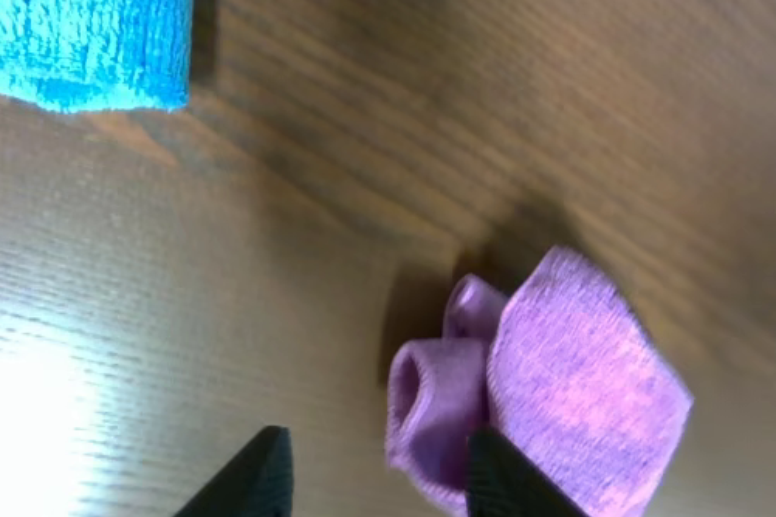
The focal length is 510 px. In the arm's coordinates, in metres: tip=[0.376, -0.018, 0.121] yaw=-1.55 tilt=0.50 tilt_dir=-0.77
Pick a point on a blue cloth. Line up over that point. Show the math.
Blue cloth: pixel (75, 51)
Going straight down, the gripper lands at: (255, 316)
Offset right in the picture ≈ -0.057 m
Offset up in the picture ≈ 0.089 m
Picture right, in the arm's axes = (cos(yaw), sin(yaw)) = (cos(-1.55), sin(-1.55)) = (0.021, -1.000)
Picture up, in the arm's axes = (-sin(yaw), cos(yaw)) = (1.000, 0.021)
Move = offset right * picture right + offset up * picture up = -0.057 * (0.021, -1.000) + 0.089 * (1.000, 0.021) = (0.088, 0.059) m
Goal = tip + move = (0.376, -0.018) + (0.088, 0.059) = (0.464, 0.041) m
Distance to move = sqrt(0.088^2 + 0.059^2) = 0.106 m
Lined up before moving (within 0.02 m)? 0.106 >= 0.02, so no
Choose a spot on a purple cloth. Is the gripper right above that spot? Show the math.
Purple cloth: pixel (542, 367)
Going straight down, the gripper lands at: (255, 316)
Offset right in the picture ≈ 0.113 m
Offset up in the picture ≈ -0.019 m
Picture right, in the arm's axes = (cos(yaw), sin(yaw)) = (cos(-1.55), sin(-1.55)) = (0.021, -1.000)
Picture up, in the arm's axes = (-sin(yaw), cos(yaw)) = (1.000, 0.021)
Move = offset right * picture right + offset up * picture up = 0.113 * (0.021, -1.000) + (-0.019) * (1.000, 0.021) = (-0.017, -0.113) m
Goal = tip + move = (0.376, -0.018) + (-0.017, -0.113) = (0.359, -0.131) m
Distance to move = sqrt((-0.017)^2 + (-0.113)^2) = 0.114 m
Lined up (within 0.02 m)? 0.114 >= 0.02, so no
